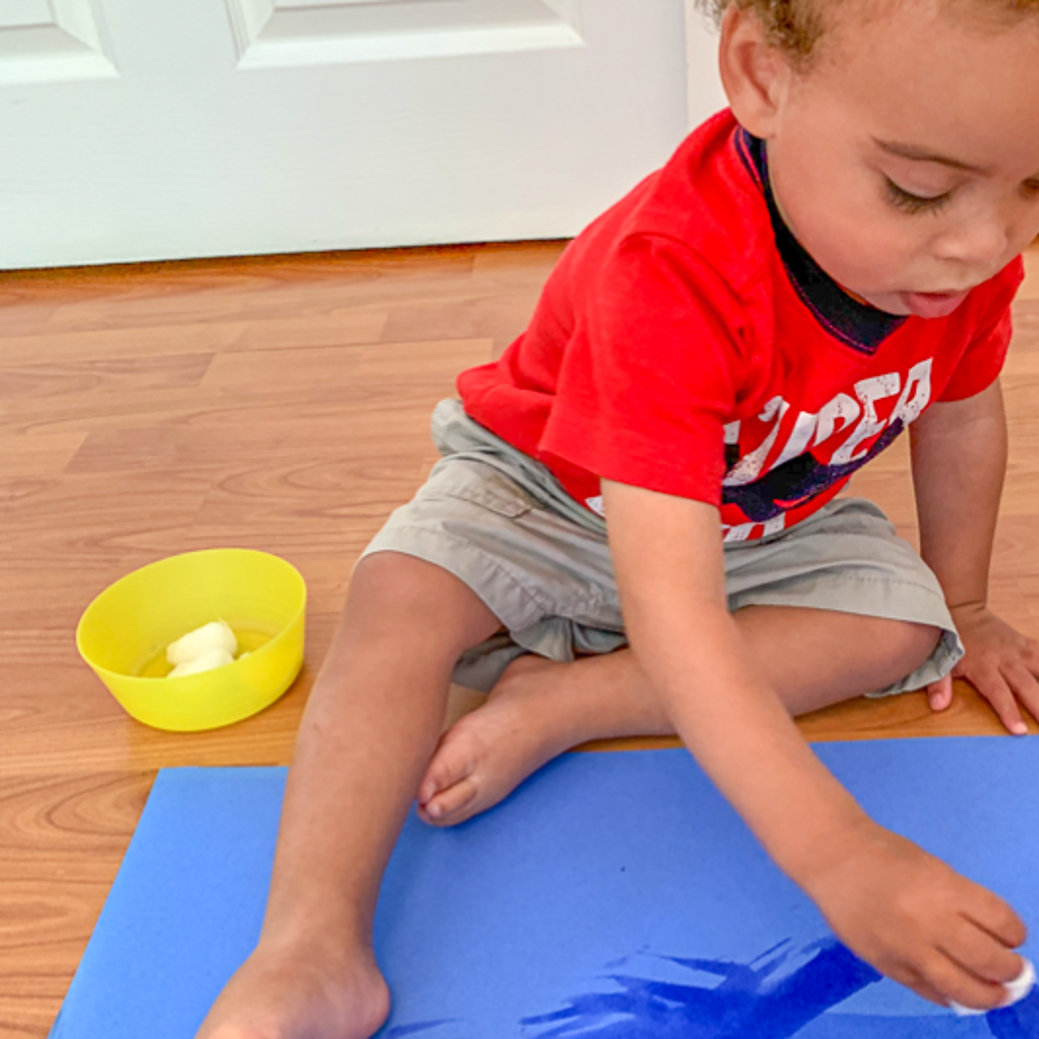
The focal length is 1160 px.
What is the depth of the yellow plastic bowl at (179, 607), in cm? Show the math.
Edge pixels: (75, 636), (304, 636)
True size ≈ 15.1 cm
Apparent size = 304 − 75 = 229 px
Depth = focal length × true size / apparent size = 1160 × 15.1 / 229 = 76.5 cm
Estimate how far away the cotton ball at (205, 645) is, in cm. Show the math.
Edge pixels: (165, 650), (237, 641)
True size ≈ 4.7 cm
Apparent size = √((237 − 165)² + (650 − 641)²) = 73 px
Depth = focal length × true size / apparent size = 1160 × 4.7 / 73 = 74.7 cm
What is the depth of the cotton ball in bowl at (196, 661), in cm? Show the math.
Edge pixels: (167, 675), (234, 656)
True size ≈ 4.5 cm
Apparent size = √((234 − 167)² + (675 − 656)²) = 70 px
Depth = focal length × true size / apparent size = 1160 × 4.5 / 70 = 74.6 cm
